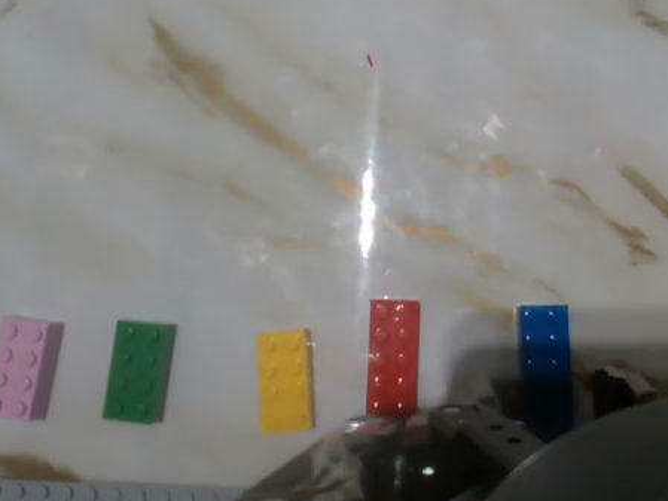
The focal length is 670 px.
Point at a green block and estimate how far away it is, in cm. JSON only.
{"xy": [140, 364], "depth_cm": 22.1}
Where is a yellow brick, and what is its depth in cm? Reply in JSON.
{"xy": [286, 391], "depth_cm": 22.1}
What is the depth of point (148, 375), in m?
0.22
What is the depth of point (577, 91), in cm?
23.6
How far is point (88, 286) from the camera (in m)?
0.23
